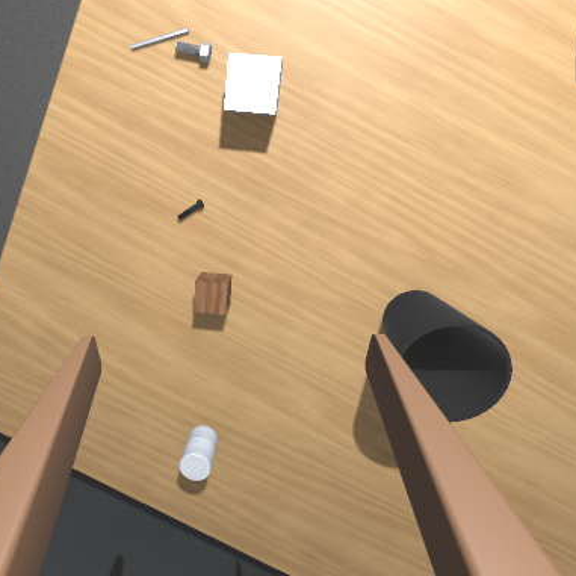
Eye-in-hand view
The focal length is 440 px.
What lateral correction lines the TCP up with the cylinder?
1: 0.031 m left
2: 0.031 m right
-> 1
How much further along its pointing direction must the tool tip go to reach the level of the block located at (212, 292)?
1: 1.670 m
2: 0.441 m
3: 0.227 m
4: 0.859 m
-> 3
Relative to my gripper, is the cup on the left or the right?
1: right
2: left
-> 1
